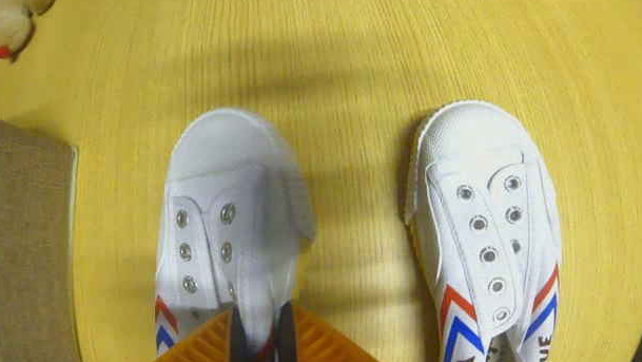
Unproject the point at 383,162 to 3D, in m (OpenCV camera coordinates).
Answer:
(0.039, -0.013, 0.215)

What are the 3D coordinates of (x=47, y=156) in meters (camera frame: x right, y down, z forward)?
(-0.206, -0.021, 0.204)

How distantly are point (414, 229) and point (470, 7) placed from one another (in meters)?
0.209

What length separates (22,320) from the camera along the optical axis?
15.4 cm

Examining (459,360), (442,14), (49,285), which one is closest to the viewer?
(459,360)

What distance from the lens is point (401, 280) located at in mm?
200

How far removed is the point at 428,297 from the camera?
0.196m

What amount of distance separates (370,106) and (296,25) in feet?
0.317

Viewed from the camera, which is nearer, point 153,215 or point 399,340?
point 399,340

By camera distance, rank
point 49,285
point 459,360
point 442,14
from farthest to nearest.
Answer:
point 442,14 → point 49,285 → point 459,360

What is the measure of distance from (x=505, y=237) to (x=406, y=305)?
0.260 feet

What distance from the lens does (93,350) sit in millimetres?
211

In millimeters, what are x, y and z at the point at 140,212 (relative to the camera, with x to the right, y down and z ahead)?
(-131, 28, 229)

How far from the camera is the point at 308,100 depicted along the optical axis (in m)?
0.229

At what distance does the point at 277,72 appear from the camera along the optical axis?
237 millimetres

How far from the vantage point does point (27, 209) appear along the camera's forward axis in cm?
17.9

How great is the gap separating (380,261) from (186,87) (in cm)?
20.2

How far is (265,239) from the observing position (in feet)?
0.480

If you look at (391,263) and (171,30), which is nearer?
(391,263)

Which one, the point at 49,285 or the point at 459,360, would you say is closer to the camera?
the point at 459,360

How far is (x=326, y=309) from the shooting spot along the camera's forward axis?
0.666 feet

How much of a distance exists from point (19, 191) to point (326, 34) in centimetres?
26.0

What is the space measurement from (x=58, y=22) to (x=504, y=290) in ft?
1.686
